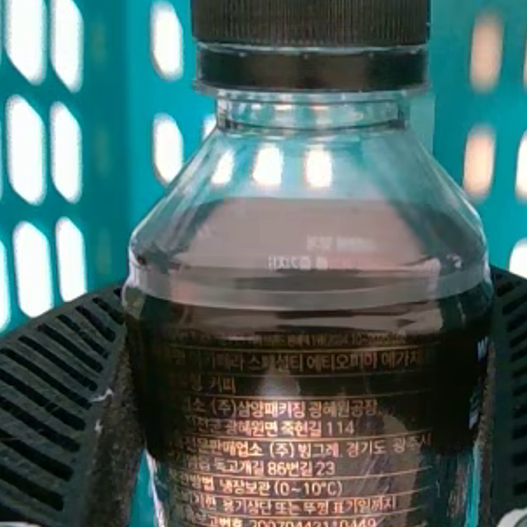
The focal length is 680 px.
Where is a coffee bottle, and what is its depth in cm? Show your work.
Location: (313, 409)
Edges: (131, 342), (491, 342)
Size in the image = 491 − 131 = 360 px
Real size ≈ 5.7 cm
Depth = focal length × real size ÷ size in the image = 680 × 5.7 ÷ 360 = 10.8 cm
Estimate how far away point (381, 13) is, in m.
0.097
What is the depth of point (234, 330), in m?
0.097
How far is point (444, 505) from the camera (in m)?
0.114
